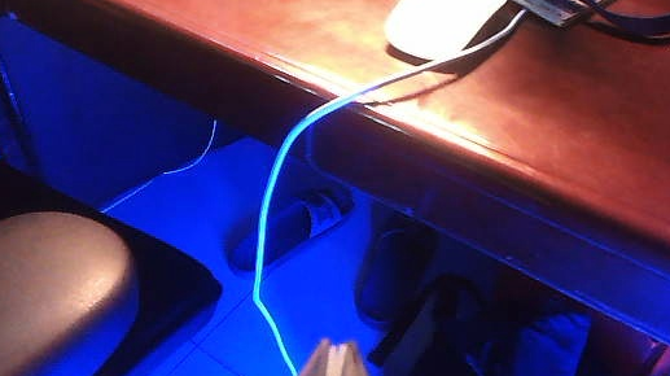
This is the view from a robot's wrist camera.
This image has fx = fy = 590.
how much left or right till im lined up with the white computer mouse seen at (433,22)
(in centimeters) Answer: Measured sideways from the fingers, the position of the white computer mouse seen at (433,22) is 3 centimeters to the right.
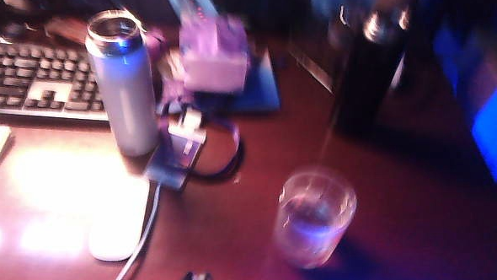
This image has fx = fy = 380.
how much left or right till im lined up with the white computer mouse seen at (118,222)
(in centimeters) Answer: Measured sideways from the fingers, the position of the white computer mouse seen at (118,222) is 14 centimeters to the left.
